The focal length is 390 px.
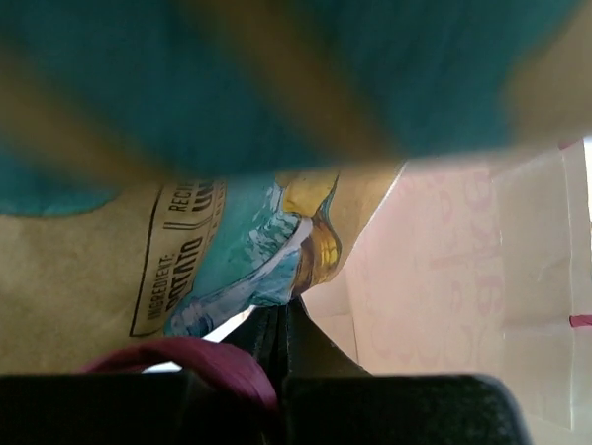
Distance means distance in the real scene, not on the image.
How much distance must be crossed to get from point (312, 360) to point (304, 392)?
0.163ft

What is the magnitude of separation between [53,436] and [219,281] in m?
0.072

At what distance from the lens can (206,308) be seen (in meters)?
0.103

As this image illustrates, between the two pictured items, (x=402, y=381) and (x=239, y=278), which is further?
(x=239, y=278)

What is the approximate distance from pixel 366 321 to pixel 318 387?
0.344 metres

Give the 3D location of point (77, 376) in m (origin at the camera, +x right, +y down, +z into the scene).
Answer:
(-0.019, 0.013, 0.034)

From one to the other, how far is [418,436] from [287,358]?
5.3 centimetres

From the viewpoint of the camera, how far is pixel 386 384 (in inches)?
1.29

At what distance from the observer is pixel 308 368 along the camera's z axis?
7.5 centimetres

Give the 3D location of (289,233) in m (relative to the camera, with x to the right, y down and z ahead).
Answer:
(-0.002, 0.003, 0.109)

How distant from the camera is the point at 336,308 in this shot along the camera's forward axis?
374mm

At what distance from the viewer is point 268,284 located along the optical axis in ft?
0.358

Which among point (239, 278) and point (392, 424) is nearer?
point (392, 424)

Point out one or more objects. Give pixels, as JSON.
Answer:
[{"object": "chip bag", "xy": [92, 272]}, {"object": "red cord handle", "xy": [215, 363]}]

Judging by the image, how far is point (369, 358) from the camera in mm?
357

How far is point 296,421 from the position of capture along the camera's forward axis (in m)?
0.031

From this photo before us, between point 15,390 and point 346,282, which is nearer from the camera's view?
point 15,390

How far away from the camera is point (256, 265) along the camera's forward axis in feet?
0.346
